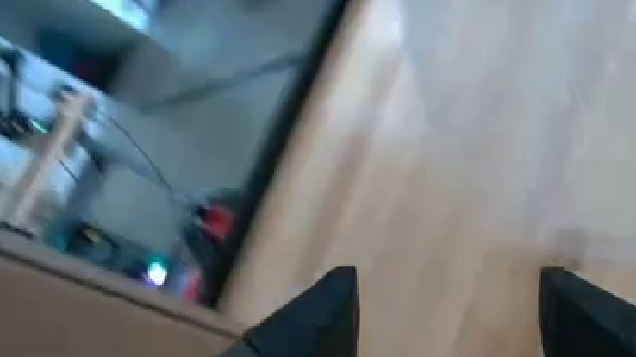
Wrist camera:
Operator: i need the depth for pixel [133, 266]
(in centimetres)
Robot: around 214.7 centimetres
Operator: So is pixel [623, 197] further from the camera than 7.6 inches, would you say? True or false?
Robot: true
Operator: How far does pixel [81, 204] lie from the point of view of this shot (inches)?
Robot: around 88.2 inches
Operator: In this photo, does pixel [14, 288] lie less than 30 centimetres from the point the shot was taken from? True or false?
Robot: true
